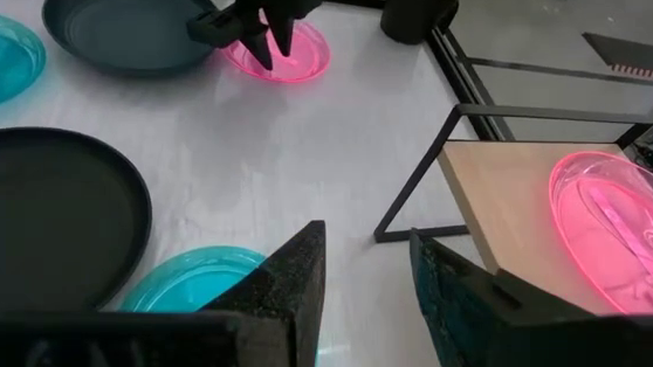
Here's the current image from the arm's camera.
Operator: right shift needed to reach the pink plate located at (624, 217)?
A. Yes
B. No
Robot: A.
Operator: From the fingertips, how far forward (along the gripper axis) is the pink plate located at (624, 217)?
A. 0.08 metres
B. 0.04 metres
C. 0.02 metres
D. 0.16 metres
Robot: D.
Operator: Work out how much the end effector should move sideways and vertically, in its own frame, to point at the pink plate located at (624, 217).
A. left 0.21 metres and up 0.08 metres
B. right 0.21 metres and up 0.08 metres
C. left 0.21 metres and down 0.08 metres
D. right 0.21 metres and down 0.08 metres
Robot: D.
